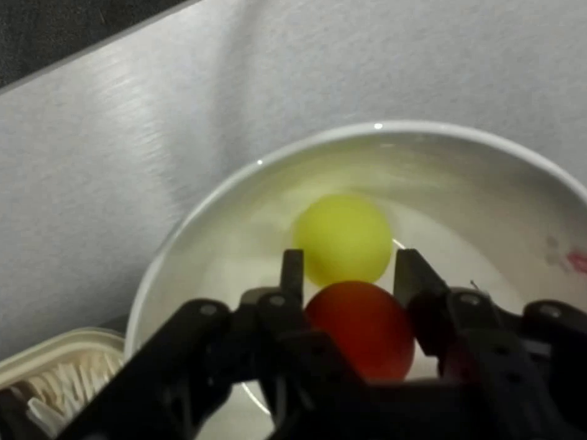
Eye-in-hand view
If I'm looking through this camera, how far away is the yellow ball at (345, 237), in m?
0.188 m

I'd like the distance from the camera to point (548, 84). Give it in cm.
21.1 cm

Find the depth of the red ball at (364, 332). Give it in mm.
145 mm

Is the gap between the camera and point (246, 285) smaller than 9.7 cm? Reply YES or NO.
NO

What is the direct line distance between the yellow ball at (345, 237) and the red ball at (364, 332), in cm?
5.2 cm

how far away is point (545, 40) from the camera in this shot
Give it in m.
0.206 m

